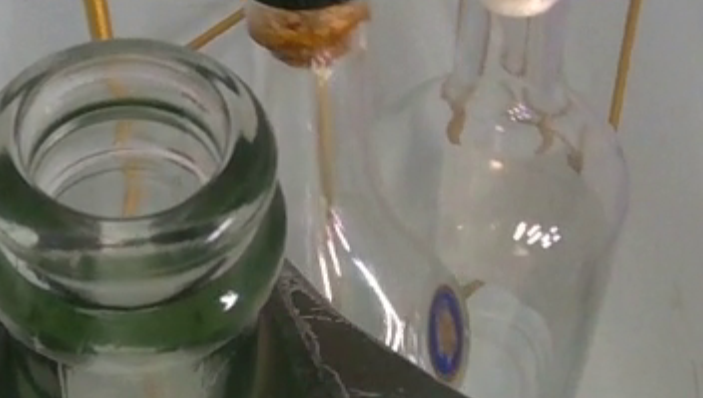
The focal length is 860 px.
**Question:** Tell me if point (316,373) is farther away than point (648,59).
1: No 2: Yes
**Answer:** 1

**Question:** Tell me if point (686,47) is farther away than point (526,187).
1: Yes 2: No
**Answer:** 1

**Question:** Tell me if point (550,201) is farther away than point (306,141).
1: No 2: Yes
**Answer:** 2

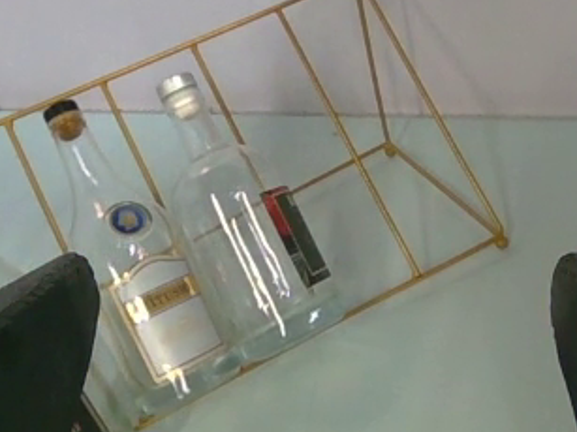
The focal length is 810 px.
**Question:** Tell me if point (374,256) is farther away than point (147,47).
1: Yes 2: No
**Answer:** 2

**Question:** Tell me if point (64,307) is farther away than point (258,337).
1: Yes 2: No
**Answer:** 2

**Question:** Tell me if point (538,113) is farther away than point (239,384).
1: No 2: Yes
**Answer:** 2

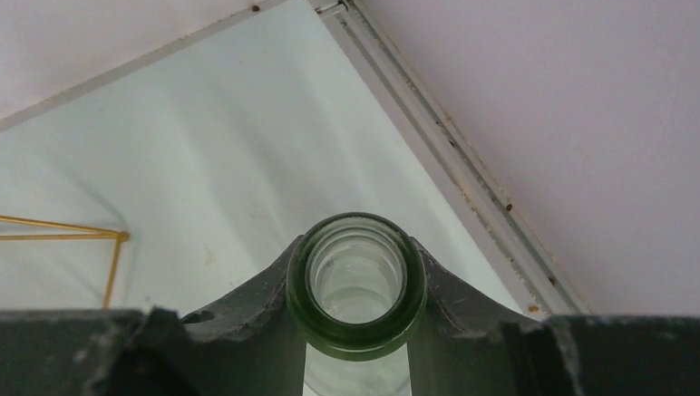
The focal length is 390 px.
**Question:** Tell me if point (81,283) is farther away than point (671,238).
1: No 2: Yes
**Answer:** 2

**Question:** Tell me if point (619,95) is farther away than point (503,236).
1: Yes 2: No
**Answer:** 2

**Question:** Tell me if point (355,179) is farther away than point (516,105).
1: Yes 2: No
**Answer:** 1

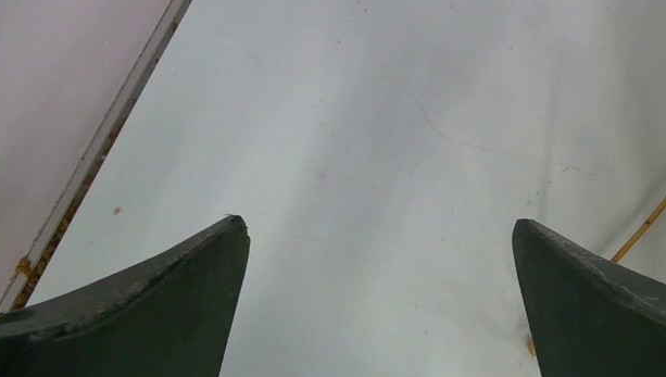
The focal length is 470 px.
**Question:** Tell me if point (334,227) is farther away than point (130,14).
1: Yes 2: No
**Answer:** 2

**Question:** Tell me if point (498,93) is farther away than point (80,323).
1: Yes 2: No
**Answer:** 1

